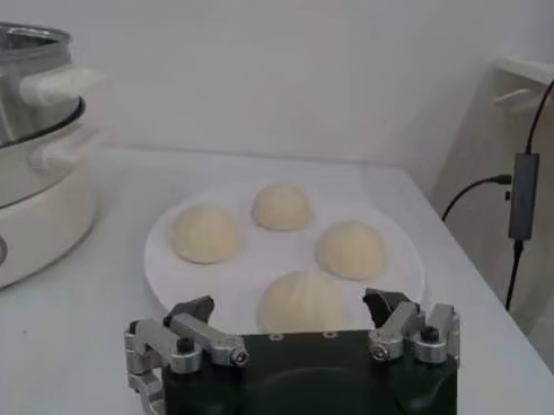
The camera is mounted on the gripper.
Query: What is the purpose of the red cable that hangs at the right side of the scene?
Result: The cable at the right side is black rather than red, and its purpose cannot be determined from the image.
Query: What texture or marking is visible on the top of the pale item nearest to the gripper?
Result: The item nearest to the gripper has faint pleat-like folds on its top.
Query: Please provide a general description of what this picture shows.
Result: The picture shows a robotic gripper in front of a round white plate holding pale, dome-shaped items that resemble buns, with a layered pot-like appliance to the left and a dark cable to the right.
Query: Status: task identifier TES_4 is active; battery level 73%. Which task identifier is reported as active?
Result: The active task identifier is TES_4.
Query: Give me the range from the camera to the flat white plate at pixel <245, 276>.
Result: Close to 0.413 m.
